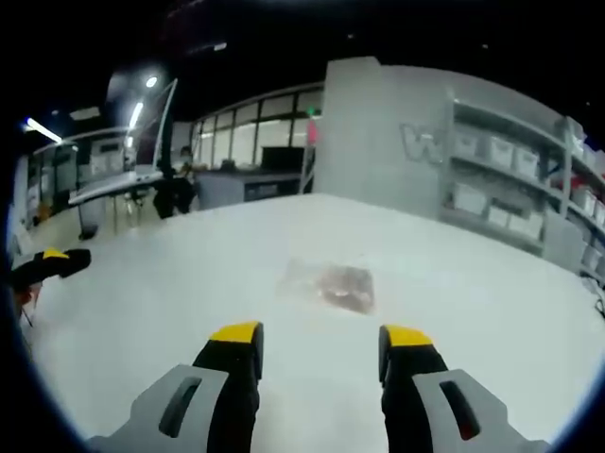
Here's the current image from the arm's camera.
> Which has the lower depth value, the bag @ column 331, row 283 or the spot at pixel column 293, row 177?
the bag @ column 331, row 283
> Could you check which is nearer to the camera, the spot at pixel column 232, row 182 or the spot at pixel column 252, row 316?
the spot at pixel column 252, row 316
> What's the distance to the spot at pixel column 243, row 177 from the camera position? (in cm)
199 centimetres
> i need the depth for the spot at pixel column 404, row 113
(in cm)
210 centimetres
